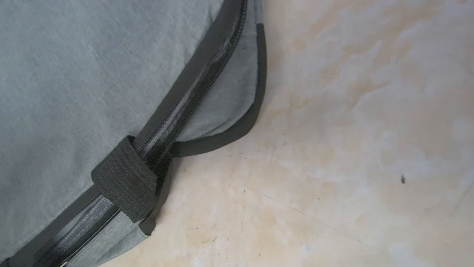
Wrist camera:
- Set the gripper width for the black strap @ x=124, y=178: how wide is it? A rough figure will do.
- approximately 43 millimetres
